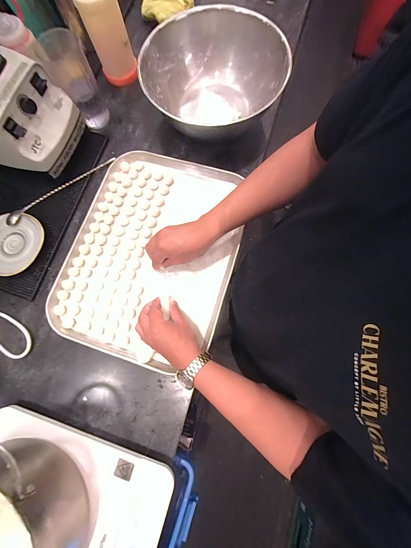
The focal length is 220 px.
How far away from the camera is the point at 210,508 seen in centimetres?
115.2

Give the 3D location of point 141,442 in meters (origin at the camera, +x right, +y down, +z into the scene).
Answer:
(-0.122, 0.324, 0.431)

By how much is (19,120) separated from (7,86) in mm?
53

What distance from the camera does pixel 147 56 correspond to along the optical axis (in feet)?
1.66

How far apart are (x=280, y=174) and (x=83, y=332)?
49.9cm

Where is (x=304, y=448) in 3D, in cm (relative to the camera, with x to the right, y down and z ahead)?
(12.9, 22.8, 29.3)

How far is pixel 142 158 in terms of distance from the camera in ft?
1.83

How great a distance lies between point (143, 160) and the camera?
0.56 meters

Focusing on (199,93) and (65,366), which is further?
(199,93)

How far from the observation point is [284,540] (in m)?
1.08

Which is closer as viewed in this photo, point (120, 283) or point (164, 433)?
point (164, 433)

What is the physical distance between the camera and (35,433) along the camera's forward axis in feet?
1.37

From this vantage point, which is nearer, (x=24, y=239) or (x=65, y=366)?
(x=65, y=366)

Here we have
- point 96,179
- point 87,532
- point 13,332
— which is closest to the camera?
point 87,532

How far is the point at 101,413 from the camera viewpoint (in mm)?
448

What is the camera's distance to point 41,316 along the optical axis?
49.6cm

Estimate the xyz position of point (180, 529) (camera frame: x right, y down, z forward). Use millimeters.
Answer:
(-76, 774, 679)

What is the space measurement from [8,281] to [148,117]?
53.2 cm

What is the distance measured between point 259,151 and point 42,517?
0.79 metres

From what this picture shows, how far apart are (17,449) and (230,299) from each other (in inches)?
17.97

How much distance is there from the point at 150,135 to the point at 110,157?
11.8cm

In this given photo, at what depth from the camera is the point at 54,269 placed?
0.52 m

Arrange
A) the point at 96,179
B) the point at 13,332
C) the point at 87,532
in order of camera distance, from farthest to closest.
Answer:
the point at 96,179
the point at 13,332
the point at 87,532
